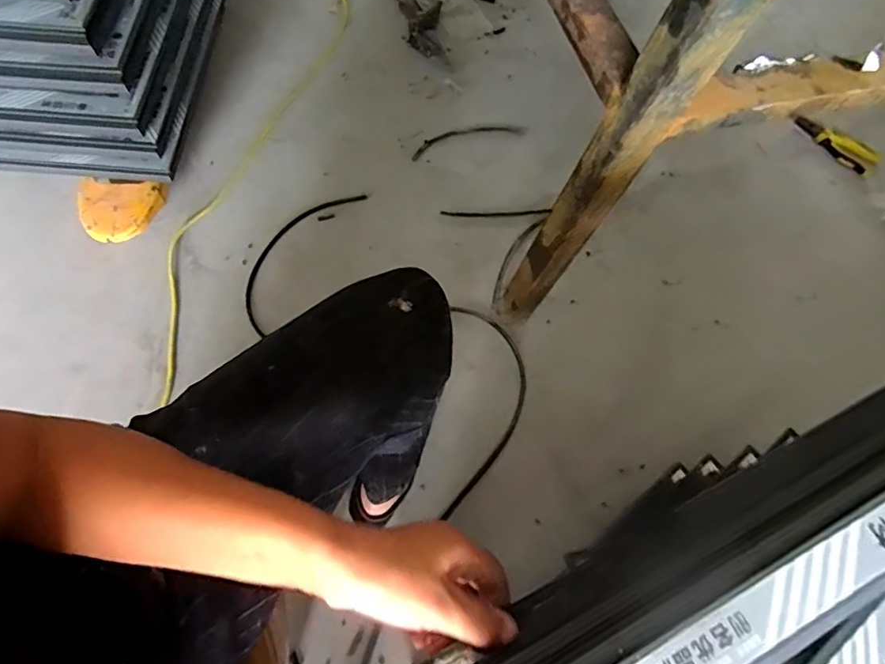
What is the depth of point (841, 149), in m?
1.230
